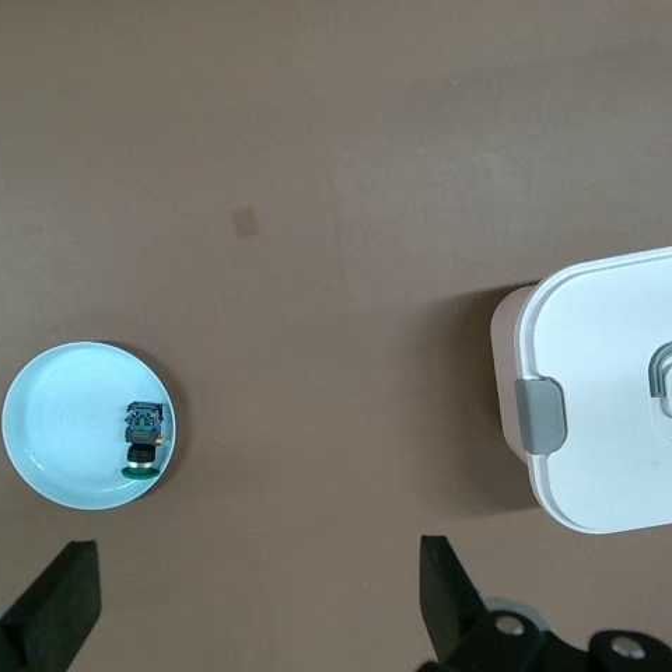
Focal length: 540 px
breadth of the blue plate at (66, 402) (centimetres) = 18
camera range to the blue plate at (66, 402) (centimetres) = 59
